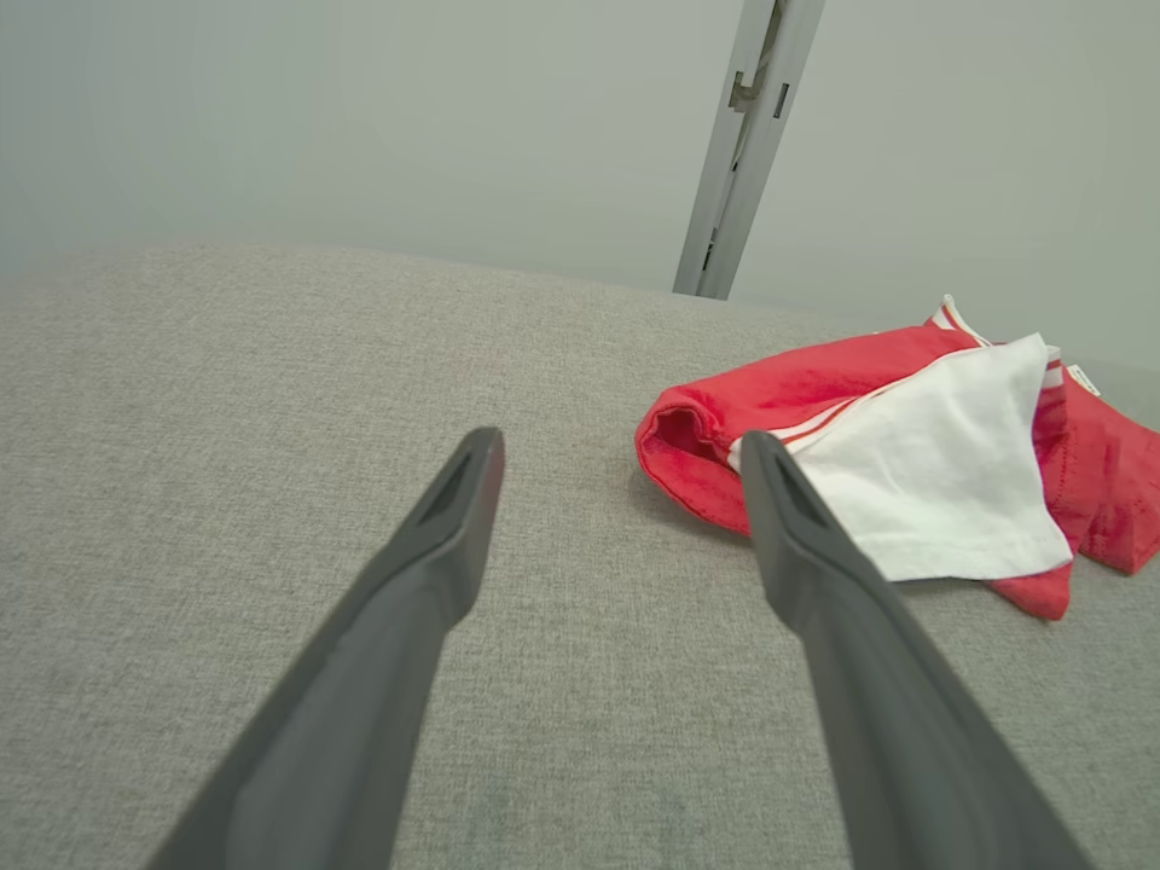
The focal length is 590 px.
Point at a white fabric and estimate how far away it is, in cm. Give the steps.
Position in the image: (918, 463)
Edges: (908, 377), (952, 577)
Span in the image = √((952 − 908)² + (577 − 377)²) = 205 px
True span ≈ 8.1 cm
Distance = focal length × true span / span in the image = 590 × 8.1 / 205 = 23.3 cm
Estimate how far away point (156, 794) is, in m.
0.14
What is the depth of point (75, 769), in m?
0.14
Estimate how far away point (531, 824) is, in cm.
15.4
